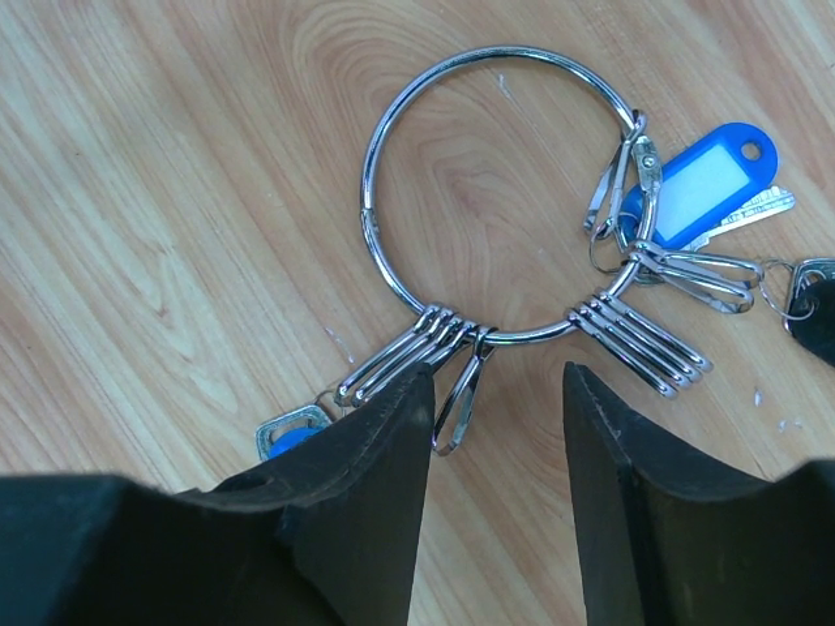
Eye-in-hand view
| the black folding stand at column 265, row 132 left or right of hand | Black folding stand not found |
| pixel of the blue-tagged key | column 703, row 183 |
